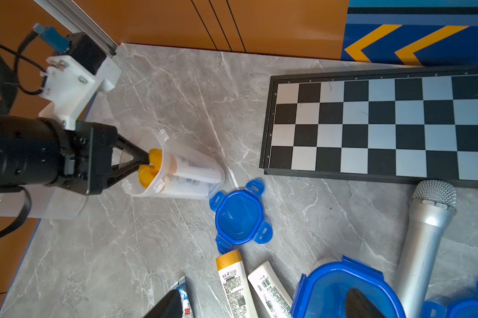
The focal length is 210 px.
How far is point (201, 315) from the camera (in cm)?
33.9
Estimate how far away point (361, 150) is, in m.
0.301
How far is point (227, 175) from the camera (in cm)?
38.4
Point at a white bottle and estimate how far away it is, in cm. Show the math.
Pixel: (229, 262)
Opposite edges: (227, 301), (251, 294)
Span in pixels = sqrt((251 - 227)^2 + (301 - 294)^2) = 25 px
True span ≈ 3.5 cm
Distance = focal length * true span / span in pixels = 210 * 3.5 / 25 = 29.4 cm
